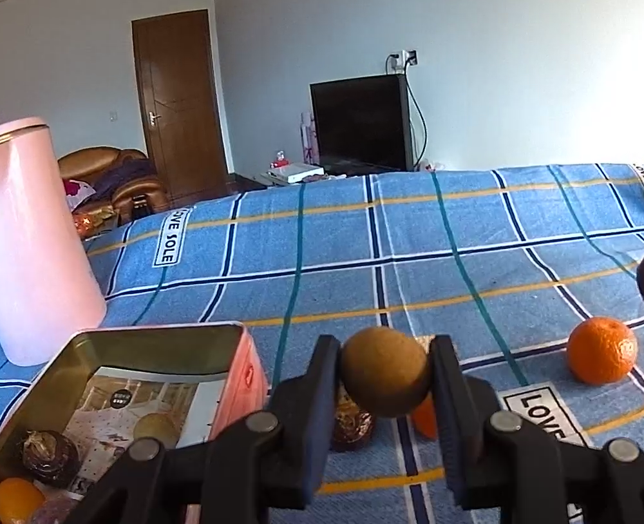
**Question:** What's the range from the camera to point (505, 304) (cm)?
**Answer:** About 29 cm.

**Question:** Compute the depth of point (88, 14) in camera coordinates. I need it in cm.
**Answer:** About 296 cm.

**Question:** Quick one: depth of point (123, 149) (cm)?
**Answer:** About 365 cm.

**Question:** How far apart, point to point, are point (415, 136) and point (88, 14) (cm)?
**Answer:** About 375 cm.

